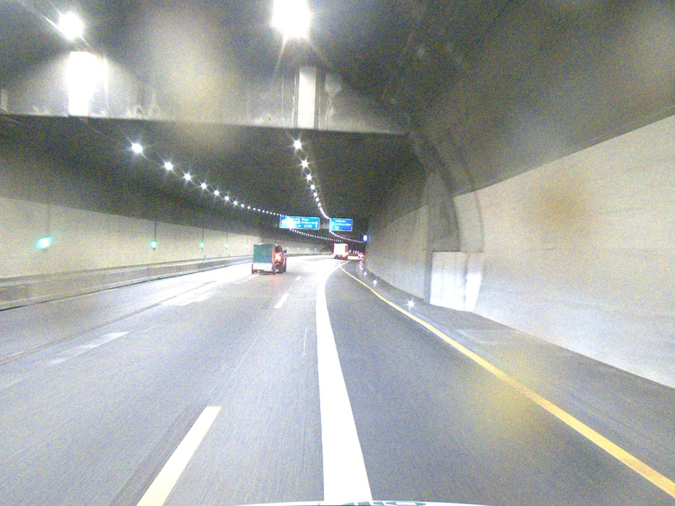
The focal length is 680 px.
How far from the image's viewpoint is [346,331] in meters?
13.2

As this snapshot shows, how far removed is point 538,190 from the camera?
508 inches

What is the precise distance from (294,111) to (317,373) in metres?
13.8

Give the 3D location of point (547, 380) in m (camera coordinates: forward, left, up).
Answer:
(7.87, -2.42, -1.40)

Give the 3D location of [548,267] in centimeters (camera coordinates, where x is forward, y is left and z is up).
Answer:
(1259, -390, -27)

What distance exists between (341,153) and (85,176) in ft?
51.1

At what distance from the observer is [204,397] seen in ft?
23.0

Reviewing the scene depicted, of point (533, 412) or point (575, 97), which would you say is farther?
point (575, 97)

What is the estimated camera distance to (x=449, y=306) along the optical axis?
18.8 metres

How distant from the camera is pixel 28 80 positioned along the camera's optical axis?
20.7 meters

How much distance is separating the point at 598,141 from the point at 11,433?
8.28 m

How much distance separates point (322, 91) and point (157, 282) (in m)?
12.1

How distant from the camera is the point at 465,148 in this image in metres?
16.7

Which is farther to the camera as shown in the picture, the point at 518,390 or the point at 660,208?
the point at 660,208

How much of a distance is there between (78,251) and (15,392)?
28.8 m

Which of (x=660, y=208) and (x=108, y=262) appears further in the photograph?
(x=108, y=262)

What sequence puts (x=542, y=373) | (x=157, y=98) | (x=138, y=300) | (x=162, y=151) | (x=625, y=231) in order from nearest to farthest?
(x=542, y=373) < (x=625, y=231) < (x=138, y=300) < (x=157, y=98) < (x=162, y=151)

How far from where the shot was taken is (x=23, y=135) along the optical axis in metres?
24.9

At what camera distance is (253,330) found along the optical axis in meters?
12.9

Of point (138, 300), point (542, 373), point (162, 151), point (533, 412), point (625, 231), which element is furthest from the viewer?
point (162, 151)

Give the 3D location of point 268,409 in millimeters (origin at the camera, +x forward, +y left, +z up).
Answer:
(6573, 661, -1439)

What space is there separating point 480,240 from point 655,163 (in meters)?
9.50

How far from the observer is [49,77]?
818 inches
